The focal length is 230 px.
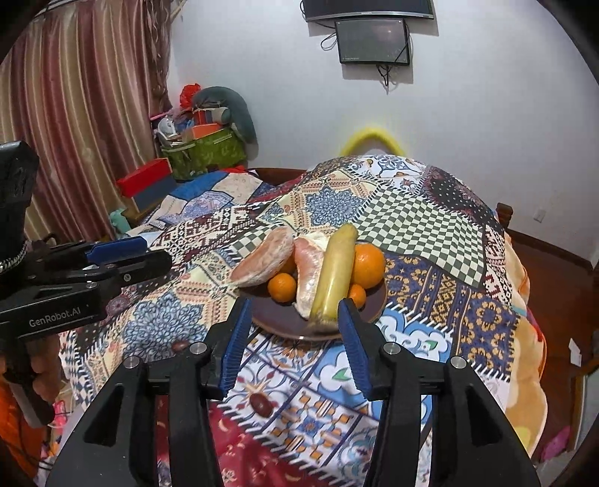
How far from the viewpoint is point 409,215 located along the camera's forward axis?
1.371ft

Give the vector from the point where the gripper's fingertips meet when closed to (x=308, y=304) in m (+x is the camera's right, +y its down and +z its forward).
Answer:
(0.017, 0.026, 0.127)

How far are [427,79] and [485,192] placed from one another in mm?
758

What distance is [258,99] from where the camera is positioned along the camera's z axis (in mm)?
1391

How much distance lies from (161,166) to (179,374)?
47.57 inches

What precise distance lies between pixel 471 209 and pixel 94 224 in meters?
2.105

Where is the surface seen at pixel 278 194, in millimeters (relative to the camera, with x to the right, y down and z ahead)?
(-38, -148, 626)

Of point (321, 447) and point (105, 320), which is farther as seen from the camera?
point (105, 320)

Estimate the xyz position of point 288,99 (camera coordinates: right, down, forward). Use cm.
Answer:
(-2.6, -98.0, 130.5)

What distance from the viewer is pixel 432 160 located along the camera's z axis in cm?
112.0

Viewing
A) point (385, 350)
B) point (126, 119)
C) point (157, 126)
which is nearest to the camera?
point (385, 350)

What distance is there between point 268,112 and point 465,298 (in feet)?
5.307

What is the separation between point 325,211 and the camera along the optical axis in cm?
46.5

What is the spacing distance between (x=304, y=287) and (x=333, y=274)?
4.5 cm

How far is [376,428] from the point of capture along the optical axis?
5.89 inches

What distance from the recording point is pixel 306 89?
47.51 inches

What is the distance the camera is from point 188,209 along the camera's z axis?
888 mm

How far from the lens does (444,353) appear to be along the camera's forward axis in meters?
0.195

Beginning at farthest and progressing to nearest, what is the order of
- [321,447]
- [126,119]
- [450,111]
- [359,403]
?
[126,119]
[450,111]
[359,403]
[321,447]

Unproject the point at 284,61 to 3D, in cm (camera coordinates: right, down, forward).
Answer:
(-5.2, -119.9, 112.7)

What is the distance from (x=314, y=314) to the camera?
0.216 metres

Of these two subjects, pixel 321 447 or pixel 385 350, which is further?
pixel 321 447

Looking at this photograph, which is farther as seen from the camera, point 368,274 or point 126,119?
point 126,119

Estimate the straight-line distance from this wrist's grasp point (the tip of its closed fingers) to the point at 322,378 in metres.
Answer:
0.121

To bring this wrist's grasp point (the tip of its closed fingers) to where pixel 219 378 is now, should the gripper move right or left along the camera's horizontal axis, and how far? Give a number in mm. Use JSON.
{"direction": "left", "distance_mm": 26}

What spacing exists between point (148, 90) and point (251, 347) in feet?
6.900

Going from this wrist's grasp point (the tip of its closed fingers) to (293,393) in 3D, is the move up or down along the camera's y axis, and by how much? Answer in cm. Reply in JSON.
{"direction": "down", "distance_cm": 10.5}
